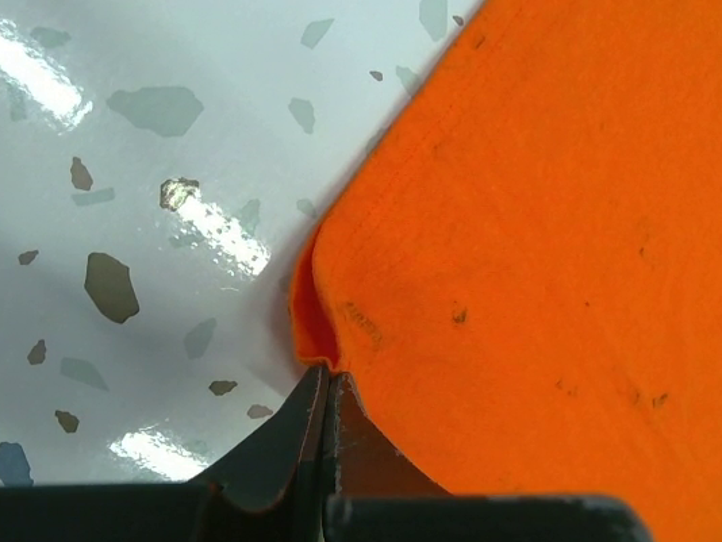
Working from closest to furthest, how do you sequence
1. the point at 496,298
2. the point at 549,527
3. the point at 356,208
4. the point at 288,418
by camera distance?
the point at 549,527, the point at 288,418, the point at 356,208, the point at 496,298

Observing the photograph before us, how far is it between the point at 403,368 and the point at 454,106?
0.10 meters

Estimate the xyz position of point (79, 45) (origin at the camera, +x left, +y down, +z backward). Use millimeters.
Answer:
(74, -59, -139)

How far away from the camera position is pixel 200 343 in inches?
6.46

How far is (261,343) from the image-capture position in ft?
0.57

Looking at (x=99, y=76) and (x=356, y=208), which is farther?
(x=356, y=208)

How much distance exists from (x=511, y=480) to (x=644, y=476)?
0.357 ft

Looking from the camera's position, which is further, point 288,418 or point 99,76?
point 99,76

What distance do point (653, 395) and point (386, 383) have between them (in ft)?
0.59

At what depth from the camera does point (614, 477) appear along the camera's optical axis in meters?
0.28

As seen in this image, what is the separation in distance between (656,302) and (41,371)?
28.1 cm

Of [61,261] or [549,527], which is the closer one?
[549,527]

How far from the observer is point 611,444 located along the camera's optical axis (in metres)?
0.27

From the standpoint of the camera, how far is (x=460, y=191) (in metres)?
0.20

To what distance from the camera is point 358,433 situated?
0.314ft

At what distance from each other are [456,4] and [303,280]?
116 mm

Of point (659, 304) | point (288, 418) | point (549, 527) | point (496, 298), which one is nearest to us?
point (549, 527)

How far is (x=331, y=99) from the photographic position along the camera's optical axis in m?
0.18

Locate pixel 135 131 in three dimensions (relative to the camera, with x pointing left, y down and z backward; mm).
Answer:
(63, -39, -148)

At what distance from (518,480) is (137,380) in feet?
0.58

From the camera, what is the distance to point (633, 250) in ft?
0.86

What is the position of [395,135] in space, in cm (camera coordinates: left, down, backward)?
(-1.2, -4.8, -18.8)

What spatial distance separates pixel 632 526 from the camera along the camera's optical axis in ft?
0.11
